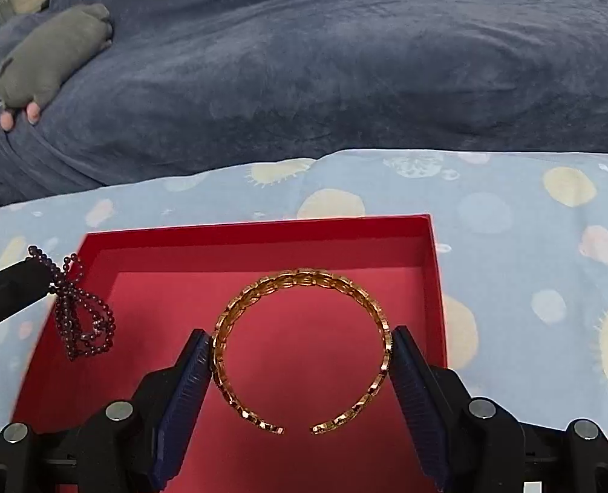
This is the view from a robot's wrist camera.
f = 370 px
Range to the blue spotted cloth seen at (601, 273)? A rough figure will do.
20 centimetres

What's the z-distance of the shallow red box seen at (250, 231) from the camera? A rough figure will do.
23 centimetres

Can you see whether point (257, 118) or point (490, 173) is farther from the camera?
Point (257, 118)

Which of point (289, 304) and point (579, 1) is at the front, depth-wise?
Point (289, 304)

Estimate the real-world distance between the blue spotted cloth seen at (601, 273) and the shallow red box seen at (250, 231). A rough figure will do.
24 centimetres

